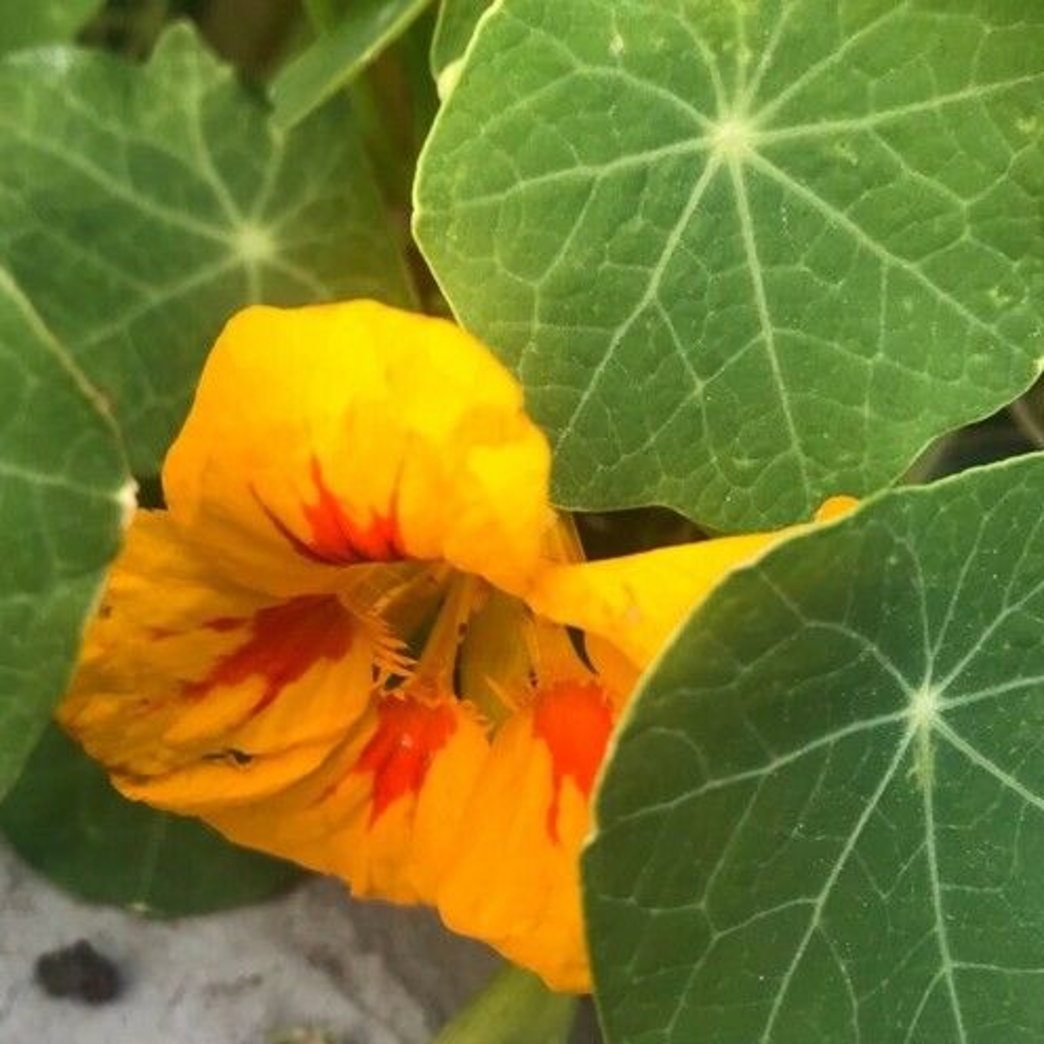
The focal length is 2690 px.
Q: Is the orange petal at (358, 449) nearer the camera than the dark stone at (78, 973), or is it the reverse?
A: The orange petal.
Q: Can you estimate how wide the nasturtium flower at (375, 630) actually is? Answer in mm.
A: About 53 mm.
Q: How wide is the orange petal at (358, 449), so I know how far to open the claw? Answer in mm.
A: About 24 mm.
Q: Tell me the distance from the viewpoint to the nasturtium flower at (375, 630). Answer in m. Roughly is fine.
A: About 0.20 m.
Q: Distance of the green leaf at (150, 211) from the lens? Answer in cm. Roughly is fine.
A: About 20 cm.
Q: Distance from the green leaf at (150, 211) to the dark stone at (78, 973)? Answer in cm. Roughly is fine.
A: About 7 cm.
